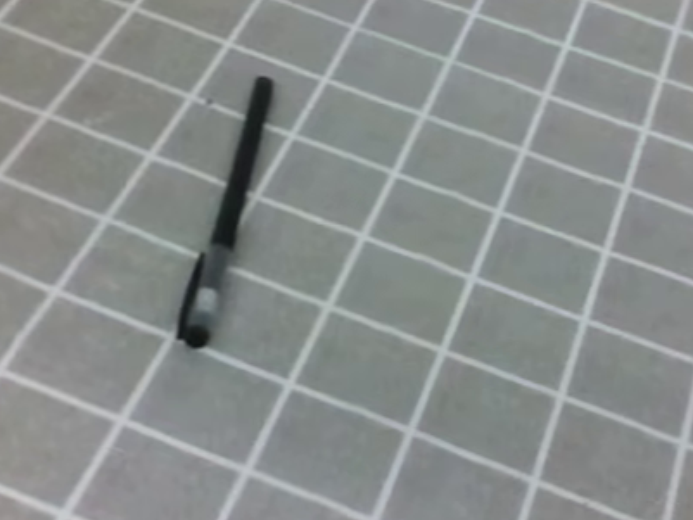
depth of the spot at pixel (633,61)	526 mm.
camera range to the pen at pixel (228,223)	420 mm.
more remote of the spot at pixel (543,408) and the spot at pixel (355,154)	The spot at pixel (355,154).
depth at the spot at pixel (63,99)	457 mm.
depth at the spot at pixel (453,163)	468 mm.
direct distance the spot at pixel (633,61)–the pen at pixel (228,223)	230 mm.
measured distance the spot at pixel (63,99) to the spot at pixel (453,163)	171 mm.
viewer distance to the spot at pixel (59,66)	468 mm.
